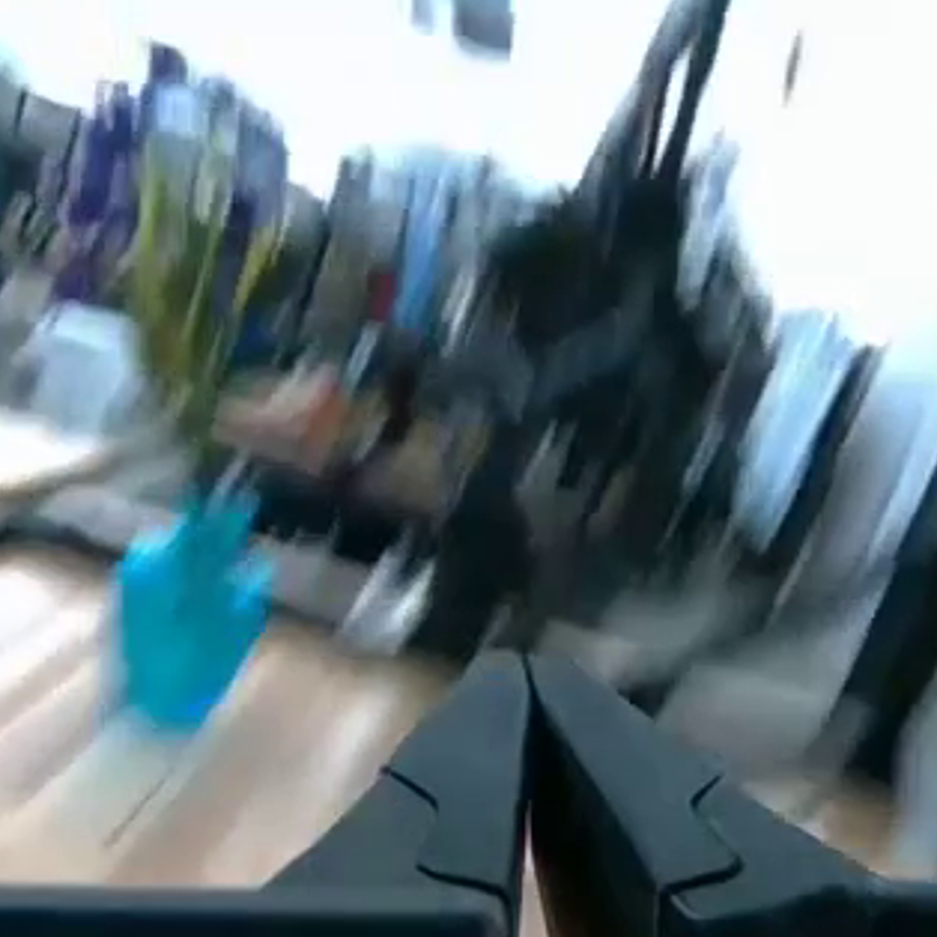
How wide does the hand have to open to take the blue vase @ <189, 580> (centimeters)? That'd be about 7.9 centimeters.
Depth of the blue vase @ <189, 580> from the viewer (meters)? Depth: 0.530 meters.
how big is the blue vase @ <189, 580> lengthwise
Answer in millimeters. Maybe 127 millimeters.
